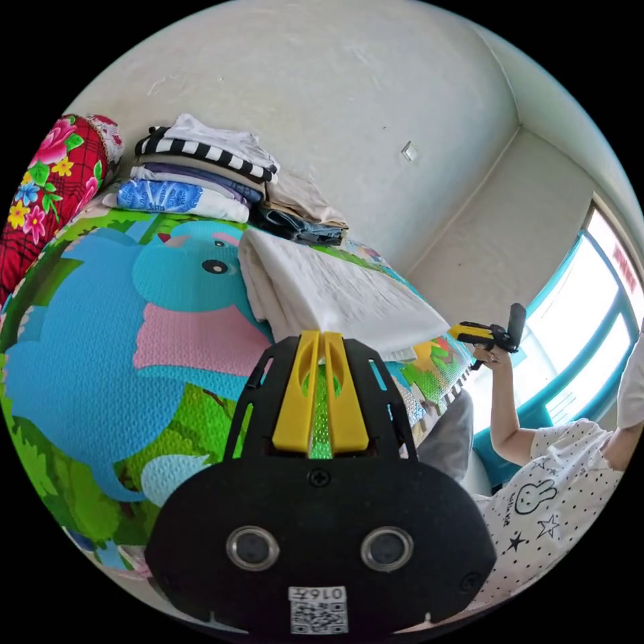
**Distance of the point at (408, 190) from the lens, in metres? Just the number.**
1.279

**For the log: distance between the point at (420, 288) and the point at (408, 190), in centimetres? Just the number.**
132.3

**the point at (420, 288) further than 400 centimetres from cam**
no

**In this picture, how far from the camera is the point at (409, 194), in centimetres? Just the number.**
131.2

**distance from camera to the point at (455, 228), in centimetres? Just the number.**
185.6

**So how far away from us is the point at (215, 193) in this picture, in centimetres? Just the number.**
47.1

